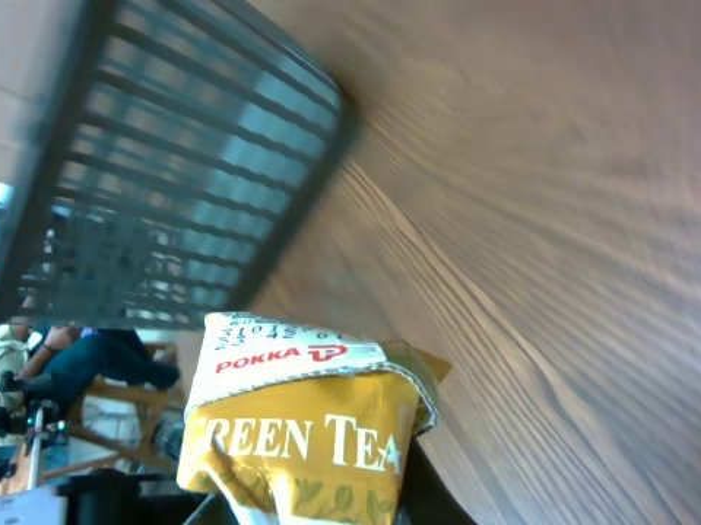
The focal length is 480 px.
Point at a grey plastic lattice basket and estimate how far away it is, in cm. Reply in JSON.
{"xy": [196, 133], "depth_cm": 41.0}
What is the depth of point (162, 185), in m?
0.431
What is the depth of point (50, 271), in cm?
44.2
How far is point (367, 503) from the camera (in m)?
0.063
